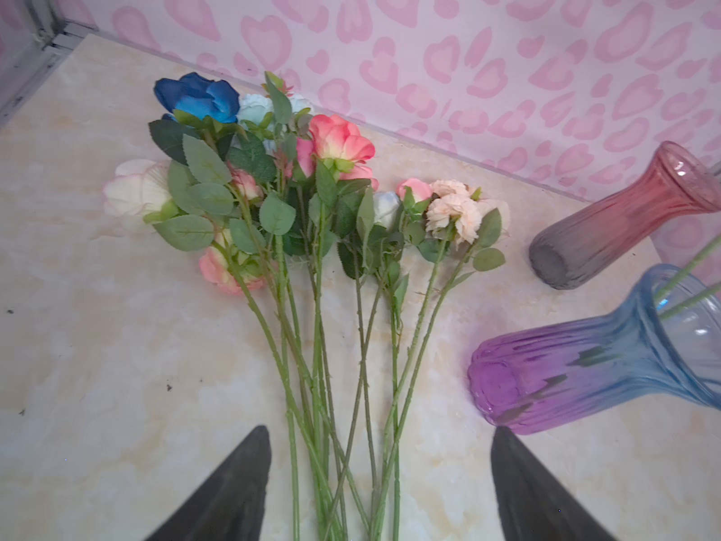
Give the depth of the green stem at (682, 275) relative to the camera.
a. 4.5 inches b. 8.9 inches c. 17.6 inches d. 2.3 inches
b
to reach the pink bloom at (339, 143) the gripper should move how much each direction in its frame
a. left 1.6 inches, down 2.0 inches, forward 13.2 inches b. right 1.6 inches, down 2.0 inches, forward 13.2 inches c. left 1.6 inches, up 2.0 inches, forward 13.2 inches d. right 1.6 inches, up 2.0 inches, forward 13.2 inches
c
